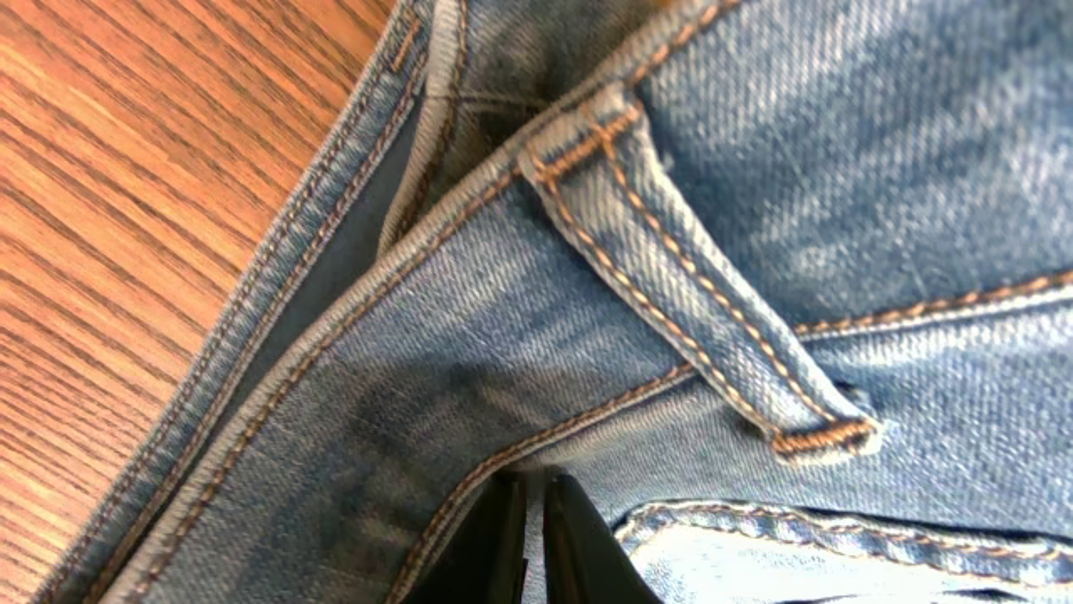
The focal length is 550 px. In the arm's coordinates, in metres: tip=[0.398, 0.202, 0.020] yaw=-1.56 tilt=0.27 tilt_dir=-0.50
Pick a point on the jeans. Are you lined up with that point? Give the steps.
Jeans: pixel (664, 259)
Spot straight below the gripper: (528, 477)
Offset right in the picture ≈ 0.016 m
Offset up in the picture ≈ 0.044 m
Picture right, in the arm's axes = (cos(yaw), sin(yaw)) = (cos(-1.56), sin(-1.56)) = (0.011, -1.000)
Picture up, in the arm's axes = (-sin(yaw), cos(yaw)) = (1.000, 0.011)
Move = offset right × picture right + offset up × picture up = 0.016 × (0.011, -1.000) + 0.044 × (1.000, 0.011) = (0.044, -0.016) m
Target = tip + move = (0.398, 0.202) + (0.044, -0.016) = (0.442, 0.186) m
Length of the move = √(0.044² + (-0.016)²) = 0.047 m
Lined up (within 0.02 m)? 0.047 ≥ 0.02, so no
